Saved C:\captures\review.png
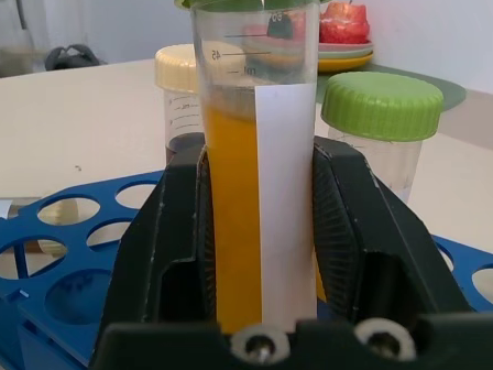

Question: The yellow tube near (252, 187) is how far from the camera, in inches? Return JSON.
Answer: {"answer_in": 3.4}

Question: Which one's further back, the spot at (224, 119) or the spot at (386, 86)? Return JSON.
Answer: {"answer": "spot at (386, 86)"}

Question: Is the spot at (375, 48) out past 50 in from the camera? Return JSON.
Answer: {"answer": false}

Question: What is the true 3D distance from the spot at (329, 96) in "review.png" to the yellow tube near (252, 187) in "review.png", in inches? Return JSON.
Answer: {"answer_in": 1.9}

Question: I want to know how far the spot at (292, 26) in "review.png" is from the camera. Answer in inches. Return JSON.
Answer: {"answer_in": 3.1}

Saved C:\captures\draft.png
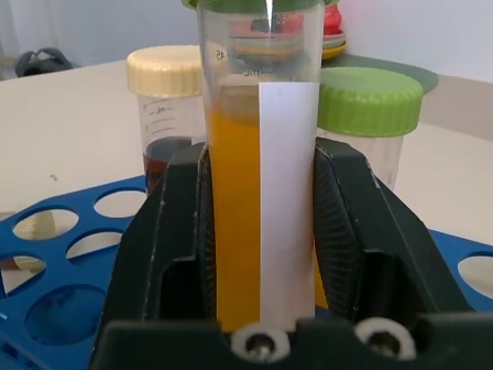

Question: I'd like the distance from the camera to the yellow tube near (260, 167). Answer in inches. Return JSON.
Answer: {"answer_in": 3.3}

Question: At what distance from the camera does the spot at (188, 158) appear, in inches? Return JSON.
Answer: {"answer_in": 3.4}

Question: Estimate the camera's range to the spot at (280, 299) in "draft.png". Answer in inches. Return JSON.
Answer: {"answer_in": 3.6}

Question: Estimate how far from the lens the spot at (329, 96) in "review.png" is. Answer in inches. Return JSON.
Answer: {"answer_in": 4.8}

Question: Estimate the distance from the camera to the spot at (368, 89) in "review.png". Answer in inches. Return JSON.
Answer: {"answer_in": 4.4}

